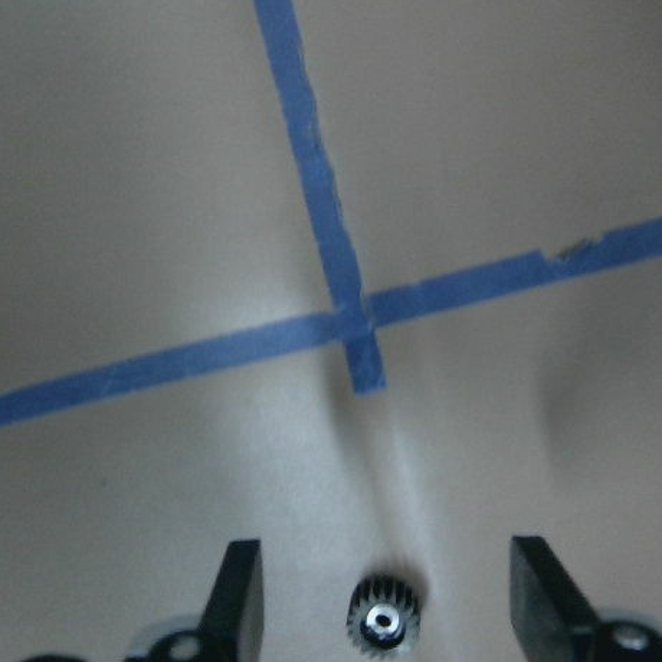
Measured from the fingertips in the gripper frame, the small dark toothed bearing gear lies 0.1 in to the right, 1.4 in down and 1.7 in forward.
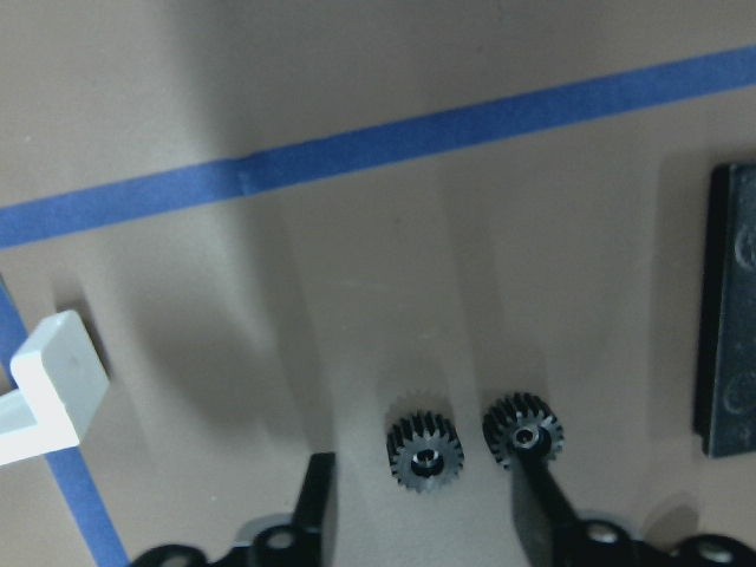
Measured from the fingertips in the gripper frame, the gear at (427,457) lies 0.0 in to the right, 0.3 in up and 0.0 in forward.
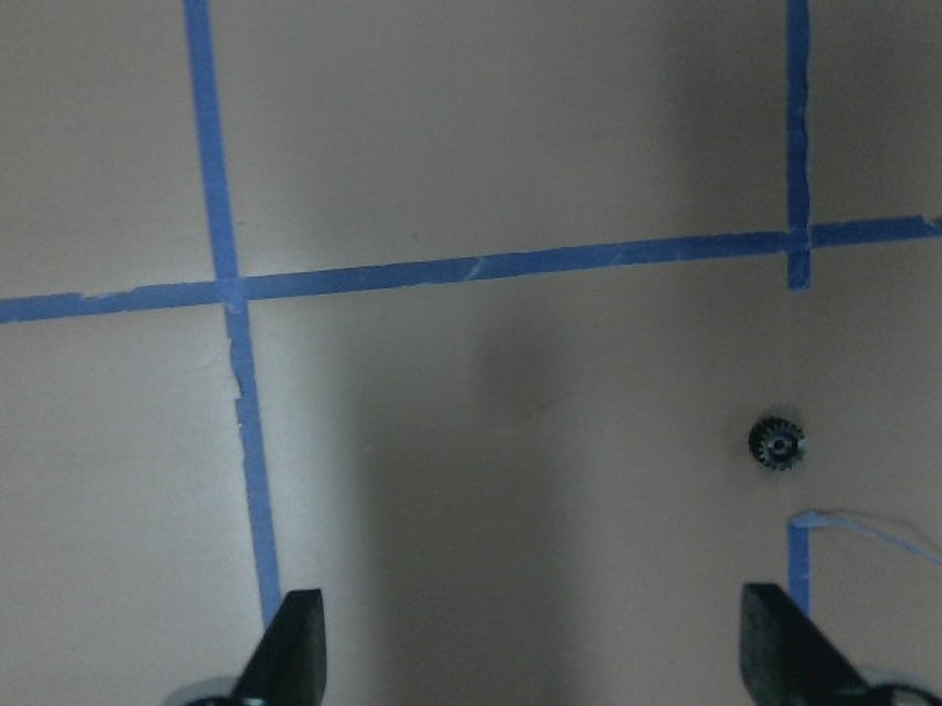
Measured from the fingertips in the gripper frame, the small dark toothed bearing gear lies 4.5 in to the right, 0.3 in up and 5.2 in forward.
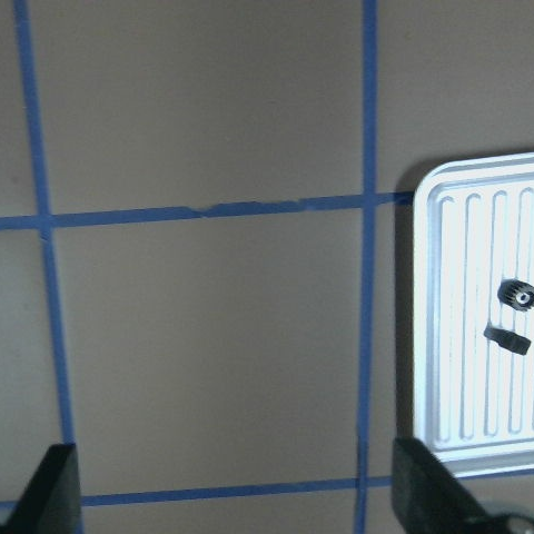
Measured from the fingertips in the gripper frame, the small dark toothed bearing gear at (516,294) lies 9.2 in to the right, 0.4 in up and 9.3 in forward.
